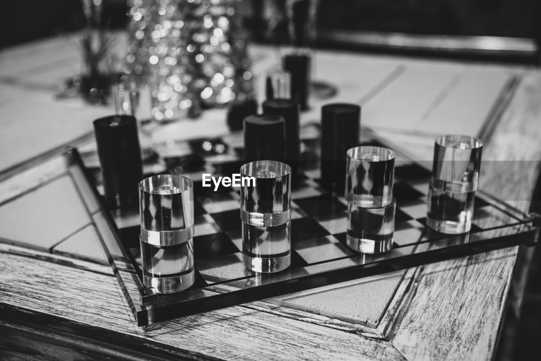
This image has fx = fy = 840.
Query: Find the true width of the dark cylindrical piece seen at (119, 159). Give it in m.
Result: 0.030
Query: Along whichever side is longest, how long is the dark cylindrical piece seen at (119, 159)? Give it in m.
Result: 0.068
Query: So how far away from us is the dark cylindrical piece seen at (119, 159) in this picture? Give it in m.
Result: 0.616
